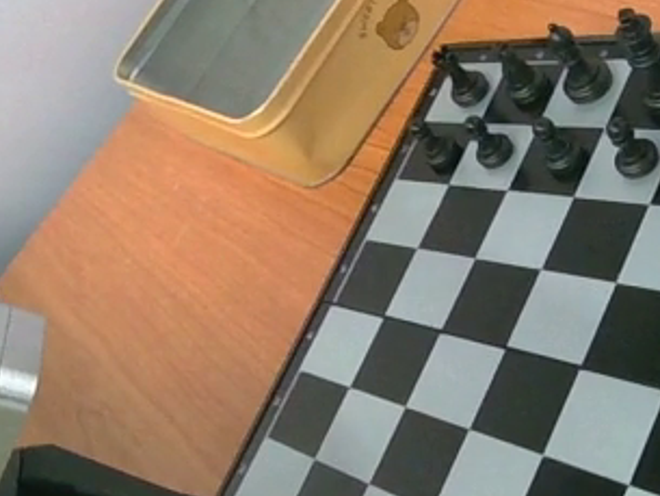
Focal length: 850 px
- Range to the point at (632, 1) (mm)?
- Approx. 370 millimeters
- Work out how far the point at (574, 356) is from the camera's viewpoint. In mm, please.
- Approx. 279 millimeters
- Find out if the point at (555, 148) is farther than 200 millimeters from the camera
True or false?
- True
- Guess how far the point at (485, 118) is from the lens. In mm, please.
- Approx. 369 millimeters
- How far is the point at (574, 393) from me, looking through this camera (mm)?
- Approx. 271 millimeters
